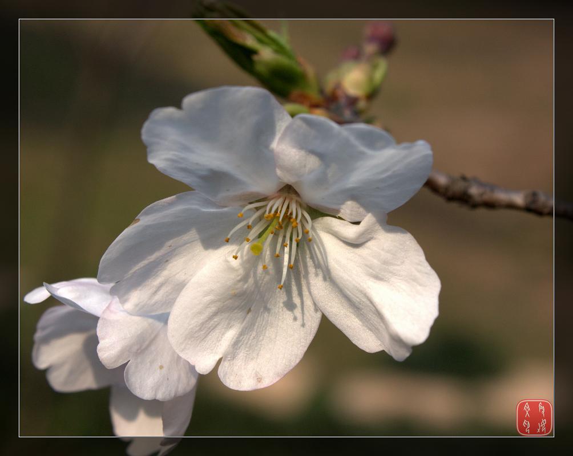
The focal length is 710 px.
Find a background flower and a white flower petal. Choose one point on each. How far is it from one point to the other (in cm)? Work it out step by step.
Background flower: pixel (89, 373), depth ≈ 9.3 cm
White flower petal: pixel (350, 166), depth ≈ 7.3 cm
Gap in the image plane ≈ 4.1 cm
Depth gap = 9.3 - 7.3 = 2.0 cm
Total distance = √(gap in the image plane² + depth gap²) = √(4.1² + 2.0²) = 4.6 cm
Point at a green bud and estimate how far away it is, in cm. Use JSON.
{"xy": [265, 56], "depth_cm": 9.3}
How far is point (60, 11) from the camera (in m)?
0.120
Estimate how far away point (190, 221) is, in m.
0.078
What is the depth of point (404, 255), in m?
0.074
